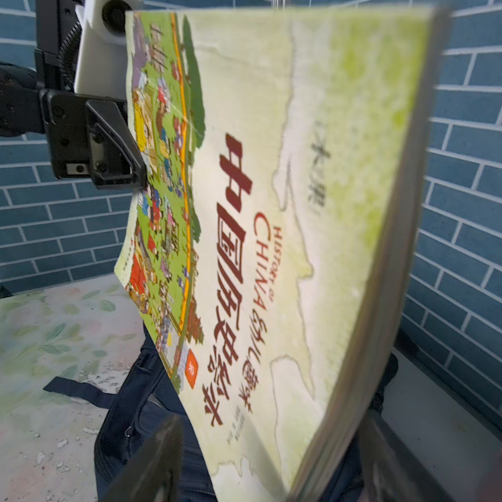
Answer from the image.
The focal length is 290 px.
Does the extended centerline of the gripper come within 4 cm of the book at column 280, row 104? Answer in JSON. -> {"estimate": false}
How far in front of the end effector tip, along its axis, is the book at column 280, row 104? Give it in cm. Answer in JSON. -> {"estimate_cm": 2}
